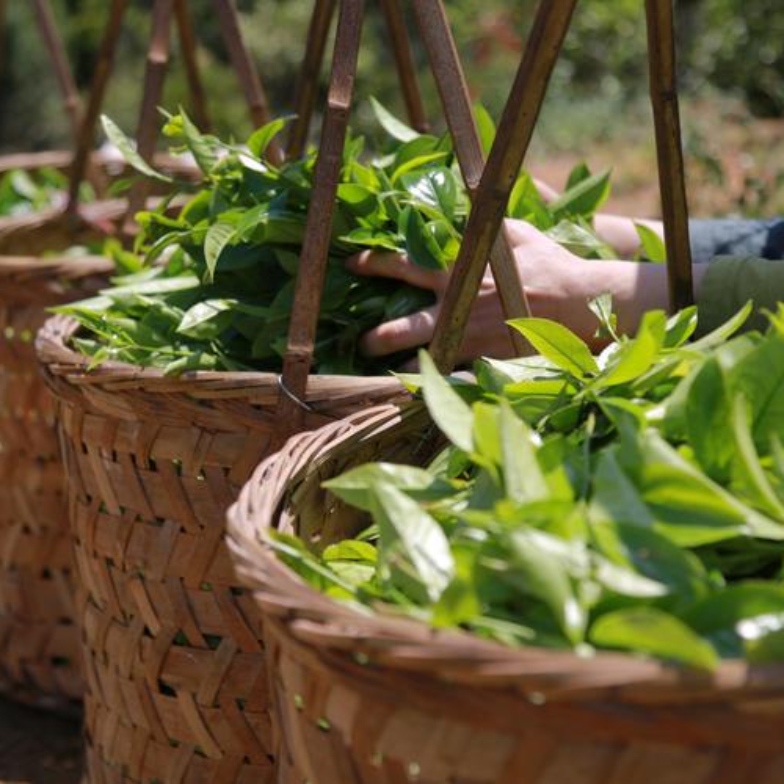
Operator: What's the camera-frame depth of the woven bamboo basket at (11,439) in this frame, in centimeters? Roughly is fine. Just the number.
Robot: 161
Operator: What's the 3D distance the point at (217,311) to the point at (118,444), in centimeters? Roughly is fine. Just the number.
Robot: 12
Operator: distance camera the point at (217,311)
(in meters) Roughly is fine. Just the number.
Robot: 1.32
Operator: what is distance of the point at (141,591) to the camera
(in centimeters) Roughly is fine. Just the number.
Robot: 128
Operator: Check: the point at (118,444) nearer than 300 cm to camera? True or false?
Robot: True.
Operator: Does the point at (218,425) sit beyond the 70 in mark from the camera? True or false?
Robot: False.
